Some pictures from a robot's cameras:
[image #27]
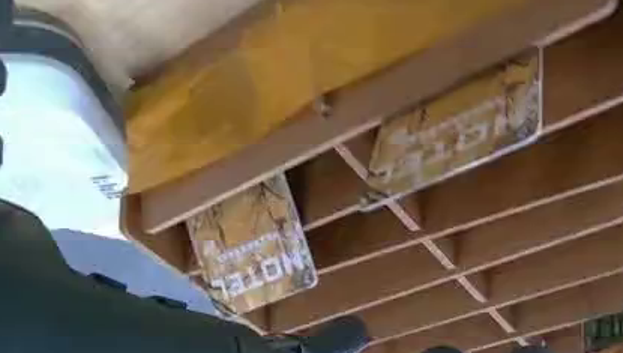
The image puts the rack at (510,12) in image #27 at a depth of 17.8 centimeters.
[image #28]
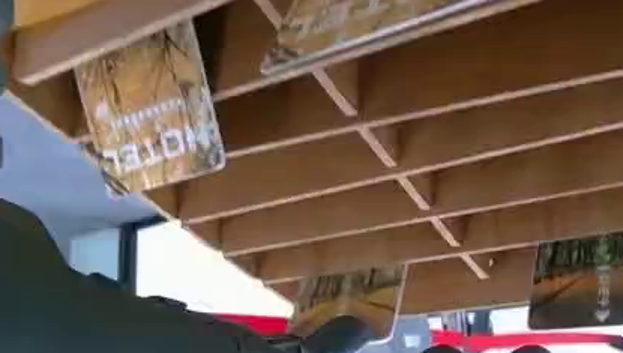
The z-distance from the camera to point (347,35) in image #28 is 12.6 centimeters.
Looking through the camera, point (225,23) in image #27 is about 26.3 centimeters away.
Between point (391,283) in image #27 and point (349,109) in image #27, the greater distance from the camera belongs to point (391,283) in image #27.
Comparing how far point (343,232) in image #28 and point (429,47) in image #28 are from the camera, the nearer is point (429,47) in image #28.
